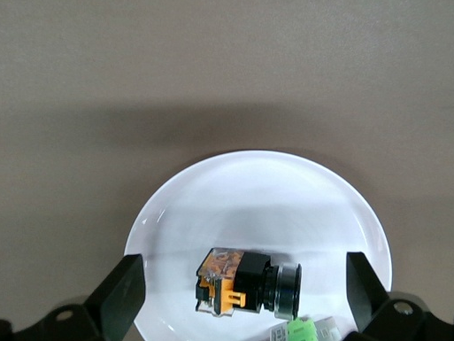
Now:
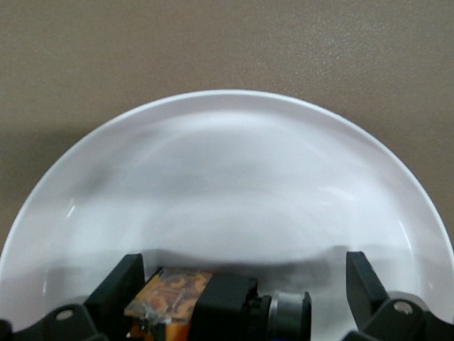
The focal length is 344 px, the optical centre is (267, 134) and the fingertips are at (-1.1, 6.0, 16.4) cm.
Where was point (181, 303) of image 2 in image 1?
[228, 269]
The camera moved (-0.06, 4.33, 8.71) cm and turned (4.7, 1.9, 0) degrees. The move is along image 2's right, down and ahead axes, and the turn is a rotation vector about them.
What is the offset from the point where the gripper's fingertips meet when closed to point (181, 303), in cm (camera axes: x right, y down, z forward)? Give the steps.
Match in image 1: (228, 269)
Lens distortion: small
With the camera's turn undone = (228, 269) rotated by (-4.7, -1.9, 0) degrees = (215, 303)
Shift in x = 215 − 181 = 34 px
Pixels from centre = 215 − 267 = -52 px
Depth = (focal length × move right − pixels from centre × move ahead) / shift = (344 × (-0.06) − (-52) × 8.71) / 34 = (-20.64 − (-452.92)) / 34 = 432.28 / 34 = 12.7 cm
Right of the camera = (x − centre x) × depth / focal length = (181 − 267) × 12.7 / 344 = -3.2 cm
Down from the camera = (y − centre y) × depth / focal length = (303 − 134) × 12.7 / 344 = 6.2 cm
From the fingertips = (right, down, depth) − fingertips = (-3.2, 6.2, 12.7) − (-1.1, 6.0, 16.4) = (-2.1, 0.2, -3.7) cm
Between the fingers? maybe
